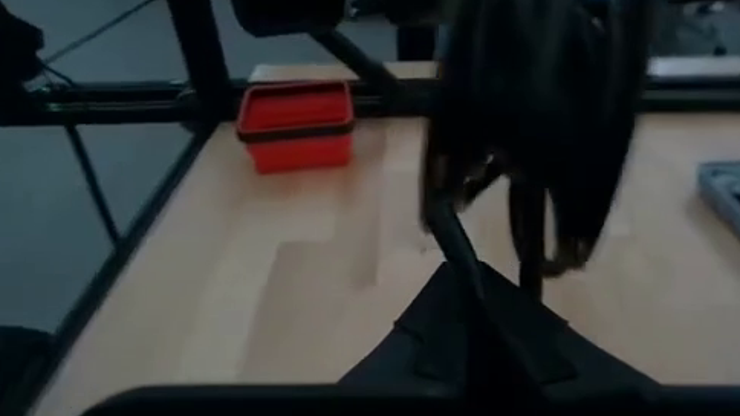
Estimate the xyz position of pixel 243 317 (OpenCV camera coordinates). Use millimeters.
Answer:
(-90, 79, 369)

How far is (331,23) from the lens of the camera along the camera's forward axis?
19.0 centimetres

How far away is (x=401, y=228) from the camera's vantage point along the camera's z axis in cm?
43.6

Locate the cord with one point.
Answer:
(457,126)

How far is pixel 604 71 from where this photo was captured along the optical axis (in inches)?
3.28

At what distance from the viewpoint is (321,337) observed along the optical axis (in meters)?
0.349

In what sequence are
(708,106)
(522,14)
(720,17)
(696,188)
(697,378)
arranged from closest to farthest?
1. (522,14)
2. (697,378)
3. (696,188)
4. (708,106)
5. (720,17)

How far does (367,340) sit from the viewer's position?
0.343m

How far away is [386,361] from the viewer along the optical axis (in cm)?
6.3

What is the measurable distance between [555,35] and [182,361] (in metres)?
0.328

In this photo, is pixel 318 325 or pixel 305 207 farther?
pixel 305 207

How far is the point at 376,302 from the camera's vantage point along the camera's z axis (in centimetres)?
37.1

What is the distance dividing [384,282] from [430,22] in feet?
0.821

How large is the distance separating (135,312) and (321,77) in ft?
1.456

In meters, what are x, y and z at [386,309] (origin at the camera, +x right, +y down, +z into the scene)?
(0.013, 0.074, 0.363)

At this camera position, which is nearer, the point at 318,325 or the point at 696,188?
the point at 318,325

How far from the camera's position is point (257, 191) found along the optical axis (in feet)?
1.633

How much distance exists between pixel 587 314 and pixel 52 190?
209.2 centimetres
